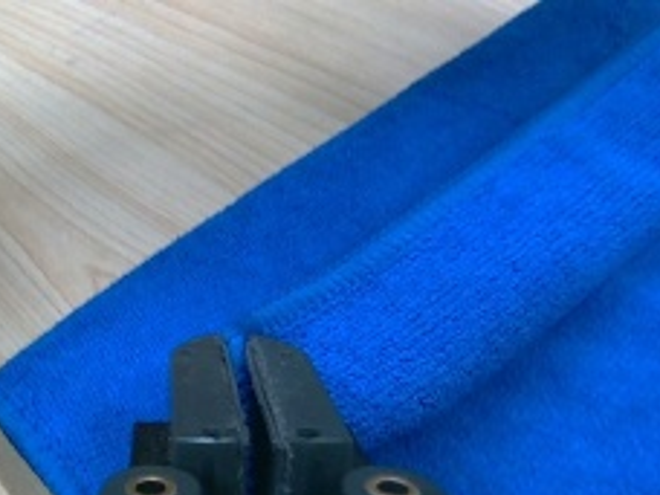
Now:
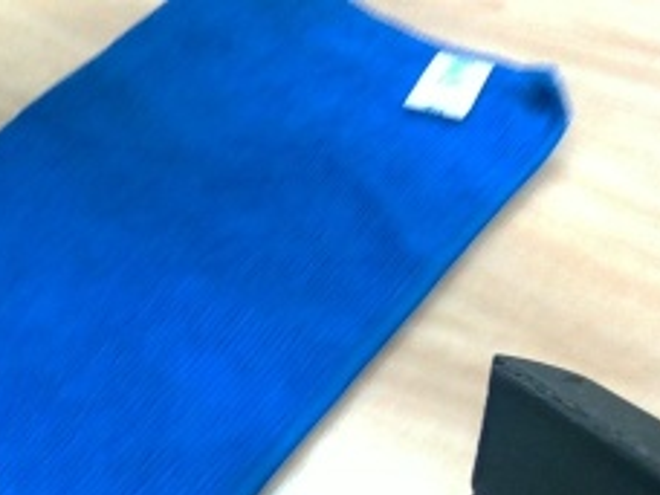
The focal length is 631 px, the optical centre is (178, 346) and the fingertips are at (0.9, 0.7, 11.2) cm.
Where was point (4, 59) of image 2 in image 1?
[351, 53]
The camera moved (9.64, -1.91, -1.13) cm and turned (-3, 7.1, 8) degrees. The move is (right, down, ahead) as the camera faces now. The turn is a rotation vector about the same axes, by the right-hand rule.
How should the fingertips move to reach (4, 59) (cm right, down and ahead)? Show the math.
Match in image 1: (351, 53)
Lens distortion: small
With the camera's turn undone = (351, 53) rotated by (3, -7.1, -8) degrees = (229, 3)
Shift in x = 229 - 4 = 225 px
Pixels from centre = 229 - 178 = 51 px
Depth = (focal length × move right - pixels from centre × move ahead) / shift = (631 × 9.64 - 51 × (-1.13)) / 225 = (6082.84 - (-57.63)) / 225 = 6140.47 / 225 = 27.3 cm
Right of the camera = (x - centre x) × depth / focal length = (4 - 178) × 27.3 / 631 = -7.5 cm
Down from the camera = (y - centre y) × depth / focal length = (59 - 346) × 27.3 / 631 = -12.4 cm
From the fingertips = (right, down, depth) - fingertips = (-7.5, -12.4, 27.3) - (0.9, 0.7, 11.2) = (-8.4, -13.1, 16.1) cm
Between the fingers? no
